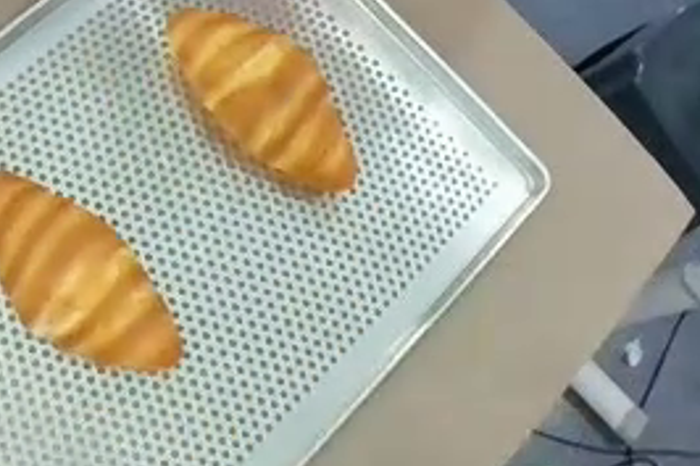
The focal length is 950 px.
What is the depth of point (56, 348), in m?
0.53
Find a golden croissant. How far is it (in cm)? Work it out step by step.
Pixel: (75, 283)
Opposite edges: (25, 323), (114, 233)
Size in pixels = sqrt((114 - 25)**2 + (323 - 233)**2) = 127 px
Physical size ~ 6.8 cm
Distance from the camera = focal length * physical size / size in pixels = 950 * 6.8 / 127 = 50.9 cm
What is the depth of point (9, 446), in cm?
50.6
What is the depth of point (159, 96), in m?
0.57
